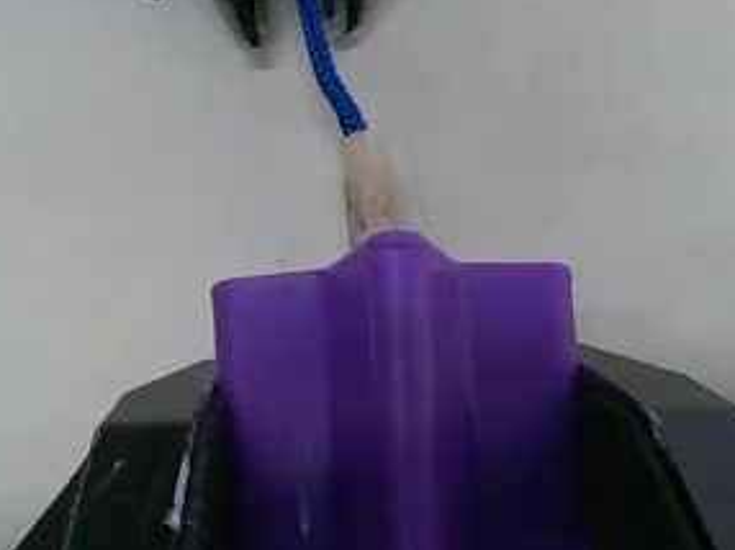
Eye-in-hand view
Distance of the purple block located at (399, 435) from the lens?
8.1 cm
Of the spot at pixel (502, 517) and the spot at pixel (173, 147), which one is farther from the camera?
The spot at pixel (173, 147)
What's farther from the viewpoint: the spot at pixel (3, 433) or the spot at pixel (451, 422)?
The spot at pixel (3, 433)
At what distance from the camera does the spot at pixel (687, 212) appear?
11.5 cm
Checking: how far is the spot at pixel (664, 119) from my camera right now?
11.8 cm
